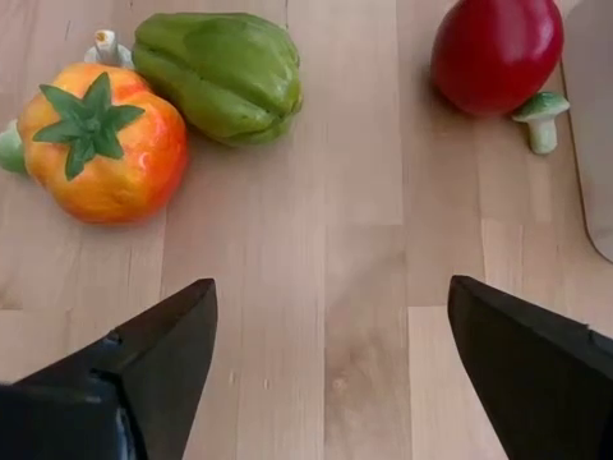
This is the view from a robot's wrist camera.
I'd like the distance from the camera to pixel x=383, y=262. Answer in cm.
approx. 24.8cm
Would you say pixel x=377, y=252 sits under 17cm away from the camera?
no
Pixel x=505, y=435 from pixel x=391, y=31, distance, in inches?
approx. 10.4in
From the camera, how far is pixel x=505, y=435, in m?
approx. 0.086m
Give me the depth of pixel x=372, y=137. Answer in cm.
approx. 26.5cm
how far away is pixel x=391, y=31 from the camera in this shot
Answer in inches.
approx. 11.2in
